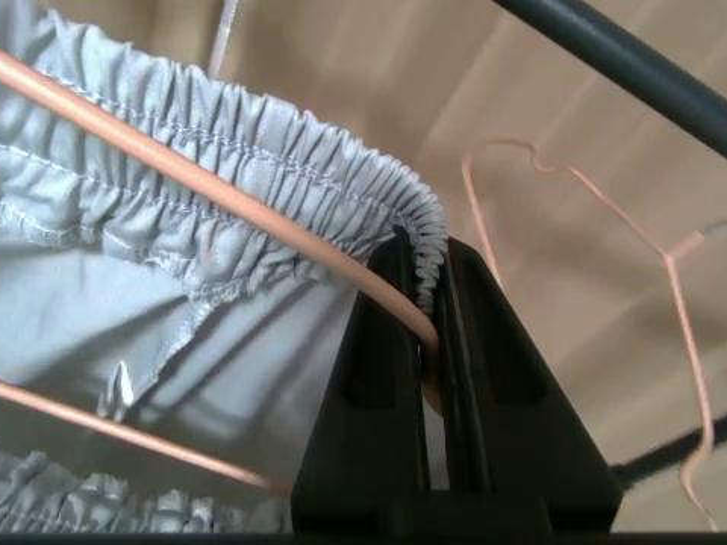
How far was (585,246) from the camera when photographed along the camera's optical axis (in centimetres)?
60.3

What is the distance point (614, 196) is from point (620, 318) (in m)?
0.209

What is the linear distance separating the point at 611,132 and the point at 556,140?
0.055m

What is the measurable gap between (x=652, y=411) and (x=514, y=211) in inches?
18.87

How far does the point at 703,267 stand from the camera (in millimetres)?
587

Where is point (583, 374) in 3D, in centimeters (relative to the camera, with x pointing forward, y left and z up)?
(77.1, -35.6, -16.5)

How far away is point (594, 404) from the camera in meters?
0.816

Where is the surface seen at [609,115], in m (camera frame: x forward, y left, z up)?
(0.488, -0.253, 0.161)

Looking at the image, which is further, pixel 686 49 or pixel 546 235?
pixel 546 235

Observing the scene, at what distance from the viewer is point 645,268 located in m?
0.601

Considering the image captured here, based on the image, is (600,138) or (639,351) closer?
(600,138)

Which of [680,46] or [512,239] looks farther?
[512,239]

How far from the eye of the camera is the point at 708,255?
57.2cm

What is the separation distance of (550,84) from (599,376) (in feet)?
1.628

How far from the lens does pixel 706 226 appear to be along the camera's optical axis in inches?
21.45

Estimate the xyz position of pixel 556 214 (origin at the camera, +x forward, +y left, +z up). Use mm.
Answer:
(581, -234, 70)

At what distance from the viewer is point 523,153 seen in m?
0.540

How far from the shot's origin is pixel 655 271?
60.4 cm

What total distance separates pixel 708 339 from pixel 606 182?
318mm

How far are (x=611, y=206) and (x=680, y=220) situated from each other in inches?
3.21

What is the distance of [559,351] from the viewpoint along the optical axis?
2.446 ft
